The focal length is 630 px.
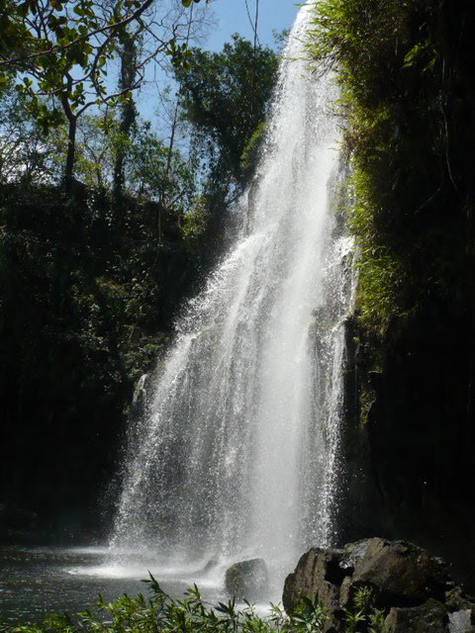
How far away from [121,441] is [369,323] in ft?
27.7

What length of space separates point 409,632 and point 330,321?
23.2 ft

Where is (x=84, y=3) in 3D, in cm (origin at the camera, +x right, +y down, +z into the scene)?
(-128, -262, 527)

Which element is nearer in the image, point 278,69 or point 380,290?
point 380,290

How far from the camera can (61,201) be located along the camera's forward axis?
22344mm

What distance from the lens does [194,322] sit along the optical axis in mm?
18797

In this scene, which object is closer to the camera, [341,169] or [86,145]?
[341,169]

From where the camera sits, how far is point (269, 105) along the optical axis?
79.0ft

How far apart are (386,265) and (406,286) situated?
17.3 inches

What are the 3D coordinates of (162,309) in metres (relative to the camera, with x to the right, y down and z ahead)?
(-2.35, -0.23, 19.80)

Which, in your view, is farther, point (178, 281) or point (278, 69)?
point (278, 69)

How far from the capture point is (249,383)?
43.6 feet

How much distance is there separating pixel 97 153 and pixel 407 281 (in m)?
24.9

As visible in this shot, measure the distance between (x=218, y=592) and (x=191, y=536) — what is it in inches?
158

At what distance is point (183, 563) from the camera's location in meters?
12.3

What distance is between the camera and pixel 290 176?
18.8 metres

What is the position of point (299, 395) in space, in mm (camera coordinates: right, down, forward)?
(1153, 1466, 11734)

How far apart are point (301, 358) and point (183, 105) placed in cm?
1809

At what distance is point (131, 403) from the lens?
16.2 metres

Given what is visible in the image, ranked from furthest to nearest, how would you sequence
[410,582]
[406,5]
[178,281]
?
1. [178,281]
2. [406,5]
3. [410,582]

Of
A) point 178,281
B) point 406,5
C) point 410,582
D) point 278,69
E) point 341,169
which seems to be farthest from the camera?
point 278,69

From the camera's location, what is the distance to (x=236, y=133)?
26.3m

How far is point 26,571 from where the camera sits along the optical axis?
10.6 metres
